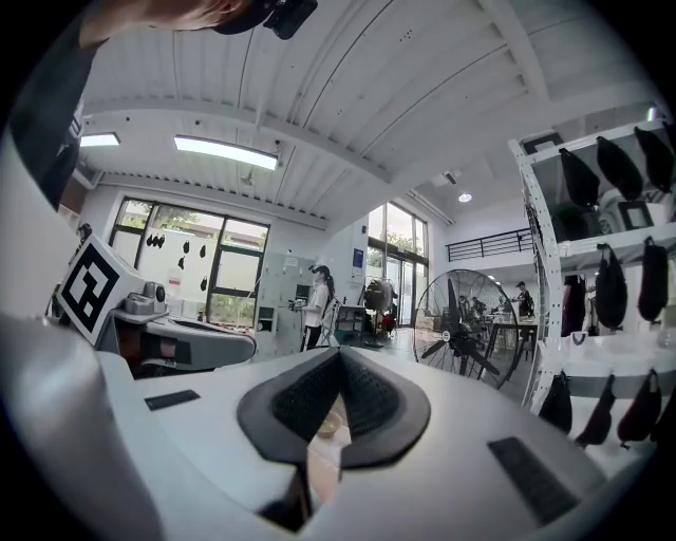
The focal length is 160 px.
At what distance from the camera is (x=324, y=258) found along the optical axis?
3.34 metres

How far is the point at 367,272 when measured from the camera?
4356 mm

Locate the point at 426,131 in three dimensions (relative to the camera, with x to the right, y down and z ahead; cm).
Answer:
(90.5, -144.6, 125.0)

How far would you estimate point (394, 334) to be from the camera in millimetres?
4028

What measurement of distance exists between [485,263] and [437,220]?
268.5 centimetres

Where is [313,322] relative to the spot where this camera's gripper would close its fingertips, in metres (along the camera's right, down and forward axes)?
(-0.318, 0.596, 1.710)

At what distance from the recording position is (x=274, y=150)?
1.68 metres

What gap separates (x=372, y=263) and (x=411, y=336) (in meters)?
2.32

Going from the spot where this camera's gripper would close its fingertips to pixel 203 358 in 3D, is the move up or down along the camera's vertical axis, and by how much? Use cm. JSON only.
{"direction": "down", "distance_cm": 2.6}

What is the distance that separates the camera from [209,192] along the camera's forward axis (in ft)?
7.84

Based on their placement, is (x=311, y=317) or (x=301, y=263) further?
(x=301, y=263)

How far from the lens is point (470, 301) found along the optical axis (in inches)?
29.89

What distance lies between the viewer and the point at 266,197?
282.3 centimetres

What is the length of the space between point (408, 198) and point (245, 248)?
17.165 ft

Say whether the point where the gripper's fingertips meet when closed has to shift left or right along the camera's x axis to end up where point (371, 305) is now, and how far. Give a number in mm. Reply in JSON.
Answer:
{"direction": "right", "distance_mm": 757}

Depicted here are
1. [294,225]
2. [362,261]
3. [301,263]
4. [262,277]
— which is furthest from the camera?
[362,261]

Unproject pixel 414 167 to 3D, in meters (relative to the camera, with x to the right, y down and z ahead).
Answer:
(0.903, -1.231, 1.652)

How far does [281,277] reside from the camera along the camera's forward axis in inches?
105.28

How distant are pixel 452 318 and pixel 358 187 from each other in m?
2.33

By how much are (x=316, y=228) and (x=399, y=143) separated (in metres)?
2.50

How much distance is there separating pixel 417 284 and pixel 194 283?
21.181 ft

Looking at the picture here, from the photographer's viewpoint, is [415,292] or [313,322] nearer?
[313,322]

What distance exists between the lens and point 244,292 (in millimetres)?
2954

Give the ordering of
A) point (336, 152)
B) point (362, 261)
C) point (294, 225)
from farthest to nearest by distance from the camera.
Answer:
1. point (362, 261)
2. point (294, 225)
3. point (336, 152)

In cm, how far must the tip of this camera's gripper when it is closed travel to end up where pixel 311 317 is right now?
184.0

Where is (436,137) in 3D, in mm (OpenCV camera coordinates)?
(1050, -1424, 1287)

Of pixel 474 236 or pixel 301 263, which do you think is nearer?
pixel 301 263
